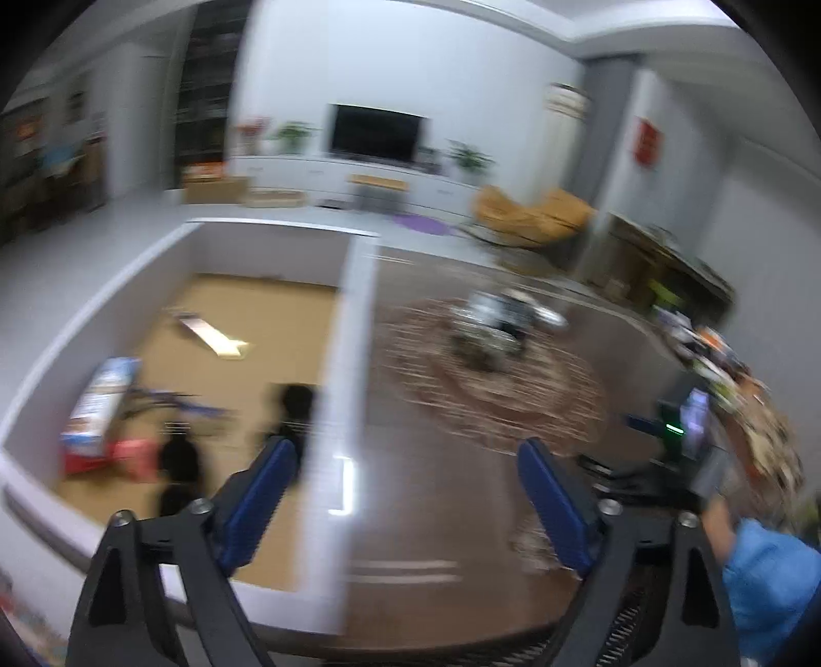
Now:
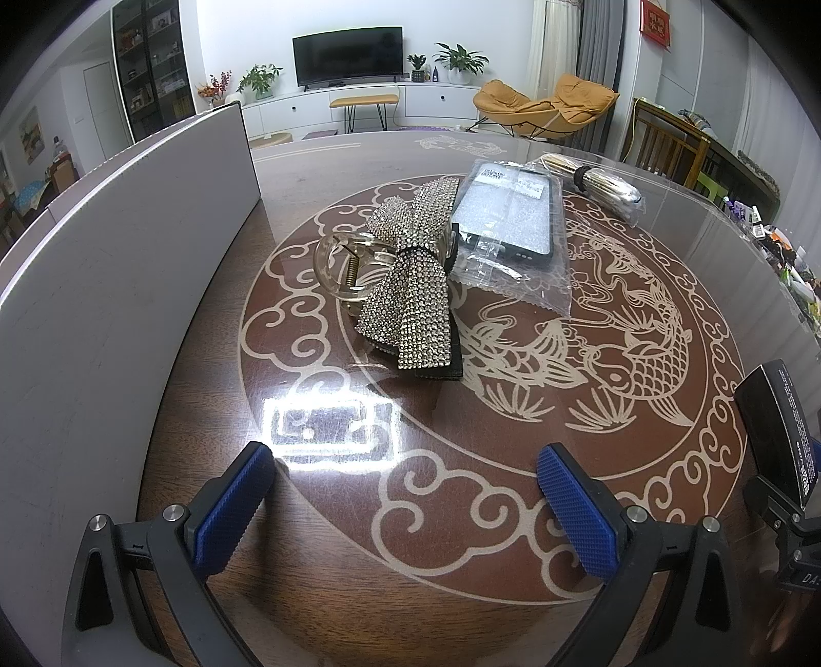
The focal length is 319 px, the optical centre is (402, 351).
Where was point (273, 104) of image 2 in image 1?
[299, 162]
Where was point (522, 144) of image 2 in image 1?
[507, 277]
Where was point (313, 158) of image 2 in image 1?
[391, 267]
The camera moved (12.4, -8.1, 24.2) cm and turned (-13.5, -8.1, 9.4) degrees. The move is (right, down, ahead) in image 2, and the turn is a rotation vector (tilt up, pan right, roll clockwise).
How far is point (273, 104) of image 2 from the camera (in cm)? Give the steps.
Match in image 1: (299, 162)
Lens distortion: too large to triangulate
Depth by eye ≈ 173.7 cm
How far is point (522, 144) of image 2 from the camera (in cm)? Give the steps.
Match in image 1: (507, 277)
Lens distortion: too large to triangulate
Depth by eye ≈ 35.3 cm
